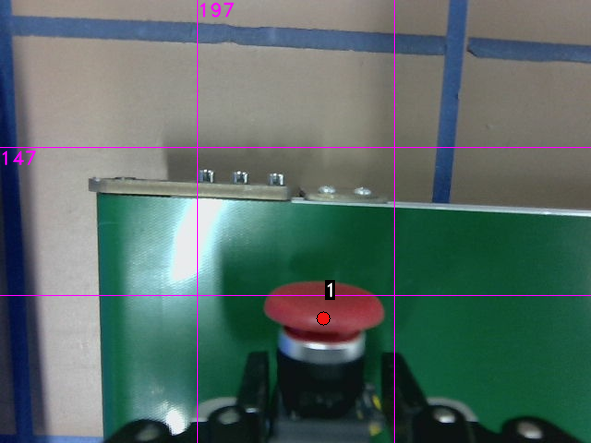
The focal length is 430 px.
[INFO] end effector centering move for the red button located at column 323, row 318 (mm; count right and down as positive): -4, -29
